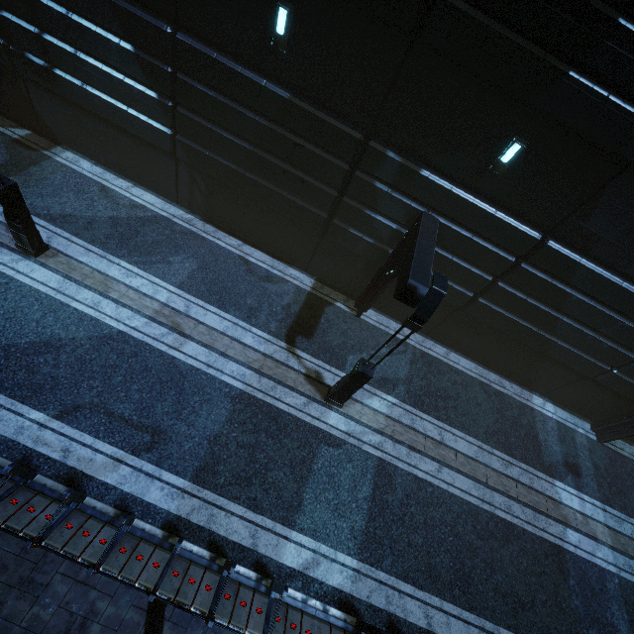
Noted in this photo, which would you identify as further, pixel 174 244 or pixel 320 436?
pixel 174 244

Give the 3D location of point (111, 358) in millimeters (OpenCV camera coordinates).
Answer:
(-5897, 1179, 9094)

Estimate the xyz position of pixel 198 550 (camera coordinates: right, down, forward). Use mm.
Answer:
(-2761, 5442, 7395)

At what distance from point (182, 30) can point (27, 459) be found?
11696 mm

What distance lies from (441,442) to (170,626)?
29.7 ft

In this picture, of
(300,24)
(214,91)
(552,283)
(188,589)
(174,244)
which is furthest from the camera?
(174,244)

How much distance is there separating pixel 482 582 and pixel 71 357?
43.6 ft

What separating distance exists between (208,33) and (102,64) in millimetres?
4056

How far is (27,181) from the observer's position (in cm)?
1141

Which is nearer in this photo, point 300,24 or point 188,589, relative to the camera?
point 188,589

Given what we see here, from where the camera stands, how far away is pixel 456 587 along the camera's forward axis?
883 cm

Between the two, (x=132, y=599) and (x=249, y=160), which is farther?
(x=249, y=160)

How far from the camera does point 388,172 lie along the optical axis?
30.8ft

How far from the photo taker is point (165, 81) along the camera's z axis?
9594 mm

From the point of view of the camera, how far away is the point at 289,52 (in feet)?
27.1

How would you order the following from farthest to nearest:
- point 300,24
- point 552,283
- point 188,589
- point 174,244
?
point 174,244
point 552,283
point 300,24
point 188,589

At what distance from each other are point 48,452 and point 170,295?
5.33 meters

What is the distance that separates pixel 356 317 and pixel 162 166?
953cm

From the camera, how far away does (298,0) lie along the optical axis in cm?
748

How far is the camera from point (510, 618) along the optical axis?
29.1 ft

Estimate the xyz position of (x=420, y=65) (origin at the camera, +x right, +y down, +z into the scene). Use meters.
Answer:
(2.48, -6.03, 7.61)

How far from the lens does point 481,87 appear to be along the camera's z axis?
297 inches

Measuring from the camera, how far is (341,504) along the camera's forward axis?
901cm
